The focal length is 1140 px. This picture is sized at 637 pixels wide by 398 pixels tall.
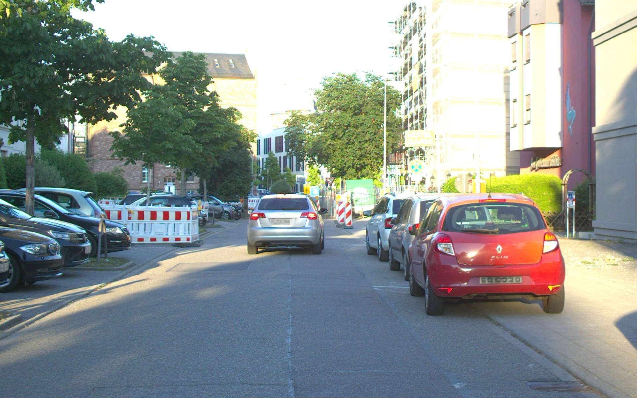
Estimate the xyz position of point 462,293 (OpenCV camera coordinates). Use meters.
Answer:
(1.72, 1.14, 13.37)

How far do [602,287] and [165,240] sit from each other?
16.0 metres

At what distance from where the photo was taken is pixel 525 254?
13.6 metres

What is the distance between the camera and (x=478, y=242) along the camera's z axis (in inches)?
537

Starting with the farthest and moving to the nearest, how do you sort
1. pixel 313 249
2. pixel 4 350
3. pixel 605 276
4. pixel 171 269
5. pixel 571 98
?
pixel 571 98
pixel 313 249
pixel 171 269
pixel 605 276
pixel 4 350

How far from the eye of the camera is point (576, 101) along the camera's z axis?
50.8 m

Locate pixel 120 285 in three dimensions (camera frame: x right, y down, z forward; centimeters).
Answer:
(-333, 152, 1931)

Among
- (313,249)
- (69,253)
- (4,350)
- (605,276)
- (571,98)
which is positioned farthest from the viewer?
(571,98)

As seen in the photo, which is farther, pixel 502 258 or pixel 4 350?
pixel 502 258

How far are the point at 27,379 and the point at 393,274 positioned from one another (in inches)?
488

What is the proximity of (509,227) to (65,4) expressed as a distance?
12.1m

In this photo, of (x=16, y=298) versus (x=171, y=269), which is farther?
(x=171, y=269)

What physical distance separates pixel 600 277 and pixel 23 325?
35.3ft

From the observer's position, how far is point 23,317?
13.6 meters

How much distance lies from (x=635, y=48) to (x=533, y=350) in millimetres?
22080

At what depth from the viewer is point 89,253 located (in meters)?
19.8

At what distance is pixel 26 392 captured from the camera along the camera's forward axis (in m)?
8.91

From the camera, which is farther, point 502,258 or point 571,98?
point 571,98

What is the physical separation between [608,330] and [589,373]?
292cm

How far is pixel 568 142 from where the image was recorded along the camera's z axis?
5134 centimetres

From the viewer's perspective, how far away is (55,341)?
39.5 ft

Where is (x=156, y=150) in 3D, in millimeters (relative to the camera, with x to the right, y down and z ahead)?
(-5753, -1614, 40997)

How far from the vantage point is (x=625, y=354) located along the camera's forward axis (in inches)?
426
